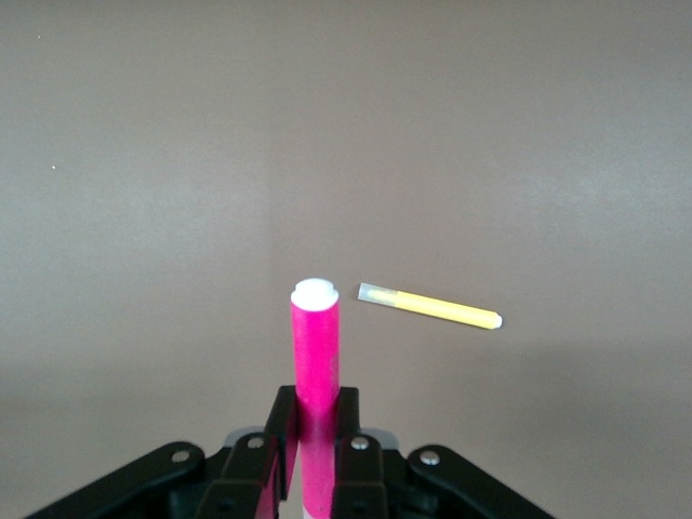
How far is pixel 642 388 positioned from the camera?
372mm

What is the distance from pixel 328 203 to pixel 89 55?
0.927 feet

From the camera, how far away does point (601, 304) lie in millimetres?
376

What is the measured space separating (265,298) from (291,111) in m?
0.179

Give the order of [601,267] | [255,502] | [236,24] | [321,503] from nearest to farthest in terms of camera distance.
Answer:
[255,502] < [321,503] < [601,267] < [236,24]

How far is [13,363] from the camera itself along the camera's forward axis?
0.409 m

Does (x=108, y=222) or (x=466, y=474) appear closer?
(x=466, y=474)

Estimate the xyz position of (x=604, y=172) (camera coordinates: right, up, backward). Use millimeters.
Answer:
(234, 81, -378)

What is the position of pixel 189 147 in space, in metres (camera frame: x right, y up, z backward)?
(-0.154, 0.110, -0.403)

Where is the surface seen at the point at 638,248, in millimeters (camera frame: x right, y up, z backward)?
(262, 12, -375)

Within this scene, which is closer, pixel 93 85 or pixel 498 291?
pixel 498 291

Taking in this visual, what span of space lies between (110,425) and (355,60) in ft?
1.386

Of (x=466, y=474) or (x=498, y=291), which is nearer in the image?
(x=466, y=474)

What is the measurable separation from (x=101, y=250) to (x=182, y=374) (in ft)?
0.477

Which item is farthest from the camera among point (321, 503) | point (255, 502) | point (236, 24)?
point (236, 24)

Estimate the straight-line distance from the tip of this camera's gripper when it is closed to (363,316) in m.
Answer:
0.227

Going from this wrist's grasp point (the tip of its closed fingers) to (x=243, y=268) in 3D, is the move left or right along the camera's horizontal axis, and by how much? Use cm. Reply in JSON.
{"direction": "left", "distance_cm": 8.9}

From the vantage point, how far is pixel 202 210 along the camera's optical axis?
1.314 ft

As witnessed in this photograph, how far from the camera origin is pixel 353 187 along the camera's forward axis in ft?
1.286

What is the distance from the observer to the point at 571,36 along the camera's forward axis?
383 mm

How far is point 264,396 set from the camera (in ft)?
1.290

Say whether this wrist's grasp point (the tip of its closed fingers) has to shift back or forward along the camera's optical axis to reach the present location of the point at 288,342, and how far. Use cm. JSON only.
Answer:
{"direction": "forward", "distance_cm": 22.9}

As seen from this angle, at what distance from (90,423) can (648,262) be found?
0.546 meters

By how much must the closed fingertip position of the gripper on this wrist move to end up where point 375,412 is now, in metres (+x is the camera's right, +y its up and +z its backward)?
(0.036, -0.080, -0.222)

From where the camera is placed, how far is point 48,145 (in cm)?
41.2

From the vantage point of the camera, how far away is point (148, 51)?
0.408 meters

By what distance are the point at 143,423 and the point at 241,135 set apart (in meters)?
0.292
